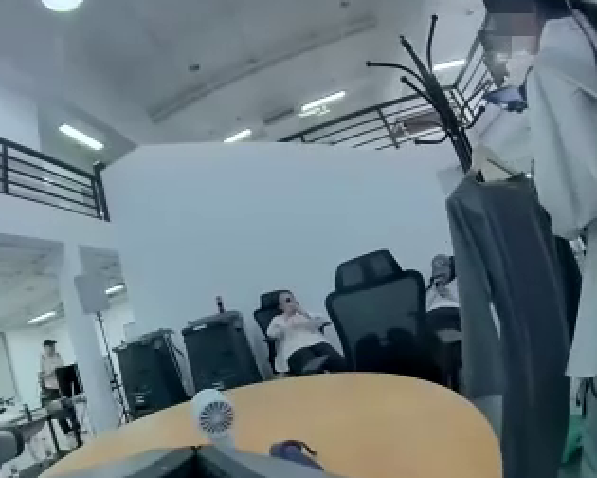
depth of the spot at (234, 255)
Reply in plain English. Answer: Close to 2.93 metres.
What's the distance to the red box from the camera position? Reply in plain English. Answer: I don't see the red box anywhere in the frame.
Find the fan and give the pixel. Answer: (213, 414)
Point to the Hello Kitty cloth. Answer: I can't find the Hello Kitty cloth in this picture.
